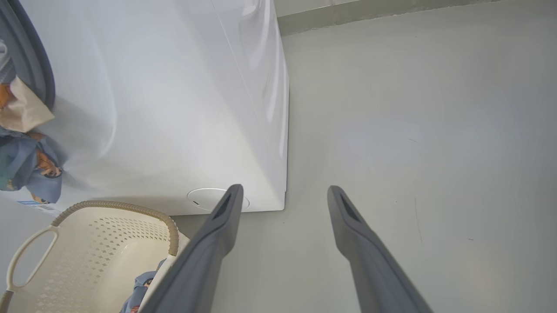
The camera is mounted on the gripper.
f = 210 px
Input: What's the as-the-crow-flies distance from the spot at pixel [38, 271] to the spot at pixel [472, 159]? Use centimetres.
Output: About 82.5cm.
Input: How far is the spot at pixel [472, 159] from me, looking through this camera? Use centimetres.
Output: About 42.2cm.
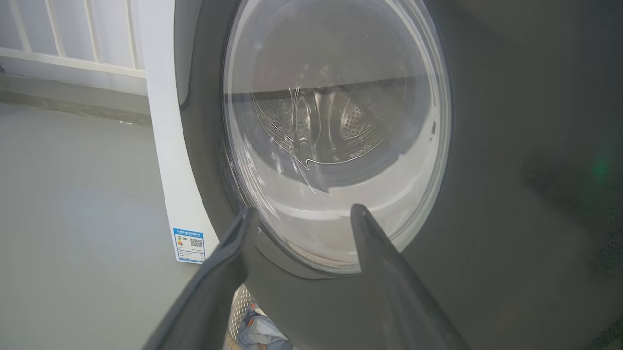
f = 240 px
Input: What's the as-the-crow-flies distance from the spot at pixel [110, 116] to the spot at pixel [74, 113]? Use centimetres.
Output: About 17.8cm.
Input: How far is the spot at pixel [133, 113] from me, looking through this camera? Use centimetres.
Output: About 113.6cm.
